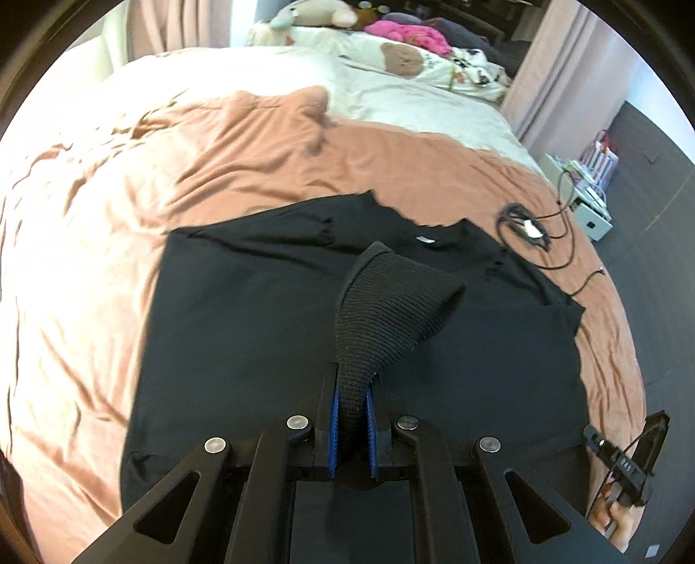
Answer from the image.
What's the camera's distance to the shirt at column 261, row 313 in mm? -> 240 mm
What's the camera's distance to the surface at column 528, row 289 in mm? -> 318 mm
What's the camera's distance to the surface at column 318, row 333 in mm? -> 240 mm
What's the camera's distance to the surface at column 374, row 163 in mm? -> 380 mm
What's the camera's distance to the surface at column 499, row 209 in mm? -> 396 mm
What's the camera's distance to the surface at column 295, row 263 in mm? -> 273 mm
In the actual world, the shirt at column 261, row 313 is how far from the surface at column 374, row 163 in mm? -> 293 mm
